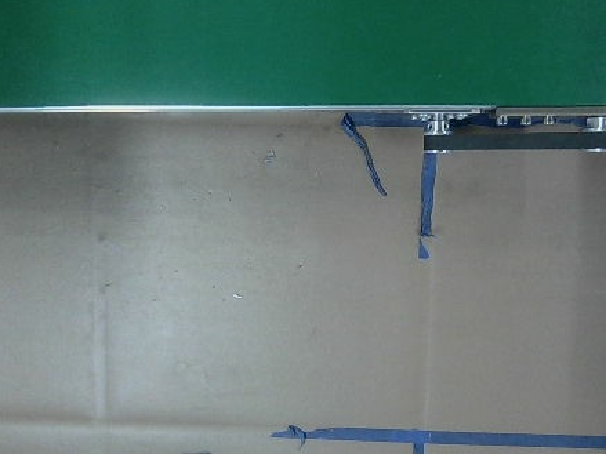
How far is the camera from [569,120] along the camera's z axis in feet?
1.275

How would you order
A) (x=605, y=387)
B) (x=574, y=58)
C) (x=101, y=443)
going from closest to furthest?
(x=574, y=58)
(x=605, y=387)
(x=101, y=443)

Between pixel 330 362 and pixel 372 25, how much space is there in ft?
0.811

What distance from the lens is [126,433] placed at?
1.686 ft

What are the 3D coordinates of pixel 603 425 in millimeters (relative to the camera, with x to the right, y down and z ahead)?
(228, 151, 468)

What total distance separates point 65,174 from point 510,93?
32.8 cm

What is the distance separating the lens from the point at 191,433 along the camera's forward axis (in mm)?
508

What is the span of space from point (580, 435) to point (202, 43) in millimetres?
391

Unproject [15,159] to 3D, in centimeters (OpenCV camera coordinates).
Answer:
(-21.5, -5.1, 50.3)

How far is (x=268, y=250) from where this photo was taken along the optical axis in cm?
48.7

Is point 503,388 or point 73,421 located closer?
point 503,388

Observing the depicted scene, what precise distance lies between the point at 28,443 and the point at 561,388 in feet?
1.369

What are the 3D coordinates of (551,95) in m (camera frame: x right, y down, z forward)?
(0.152, -0.081, 0.383)

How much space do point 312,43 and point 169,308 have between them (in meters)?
0.229

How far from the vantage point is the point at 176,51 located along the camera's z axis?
41.1 centimetres

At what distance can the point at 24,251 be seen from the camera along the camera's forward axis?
0.509m

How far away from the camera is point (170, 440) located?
1.673 feet

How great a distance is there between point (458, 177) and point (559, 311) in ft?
0.412

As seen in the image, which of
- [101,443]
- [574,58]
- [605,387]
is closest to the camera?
[574,58]

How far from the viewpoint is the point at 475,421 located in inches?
18.87

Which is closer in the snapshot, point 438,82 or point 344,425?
point 438,82

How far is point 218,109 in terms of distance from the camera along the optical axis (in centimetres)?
40.9

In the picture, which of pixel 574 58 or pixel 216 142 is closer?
pixel 574 58
